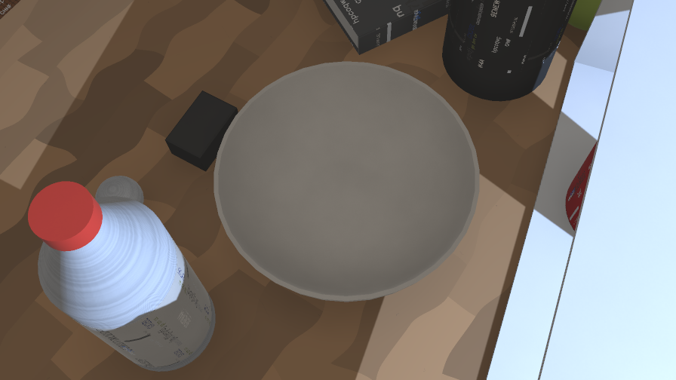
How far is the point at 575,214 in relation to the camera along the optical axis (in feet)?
1.679

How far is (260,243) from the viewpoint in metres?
0.508

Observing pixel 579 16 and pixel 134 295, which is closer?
pixel 134 295

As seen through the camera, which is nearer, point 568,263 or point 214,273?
point 568,263

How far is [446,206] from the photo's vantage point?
0.515m

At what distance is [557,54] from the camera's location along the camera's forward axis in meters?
0.598

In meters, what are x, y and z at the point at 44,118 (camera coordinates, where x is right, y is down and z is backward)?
(-0.238, -0.058, -0.586)

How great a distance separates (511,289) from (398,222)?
94 millimetres

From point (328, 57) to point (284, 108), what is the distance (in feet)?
0.287

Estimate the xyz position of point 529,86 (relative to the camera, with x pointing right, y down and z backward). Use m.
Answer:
(0.151, -0.082, -0.571)

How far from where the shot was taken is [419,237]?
519mm

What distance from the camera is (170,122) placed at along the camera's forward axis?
581 millimetres

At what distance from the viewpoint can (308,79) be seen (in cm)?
53.2

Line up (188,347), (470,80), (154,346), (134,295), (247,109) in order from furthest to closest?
(470,80) → (247,109) → (188,347) → (154,346) → (134,295)

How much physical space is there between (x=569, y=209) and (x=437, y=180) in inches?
3.80

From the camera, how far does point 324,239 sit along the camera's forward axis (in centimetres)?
53.1

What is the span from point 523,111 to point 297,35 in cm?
19.8
